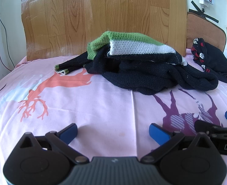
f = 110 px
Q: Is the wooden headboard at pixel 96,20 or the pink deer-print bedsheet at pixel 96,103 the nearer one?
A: The pink deer-print bedsheet
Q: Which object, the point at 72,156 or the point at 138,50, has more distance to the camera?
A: The point at 138,50
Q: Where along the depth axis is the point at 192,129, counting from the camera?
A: ~5.8 inches
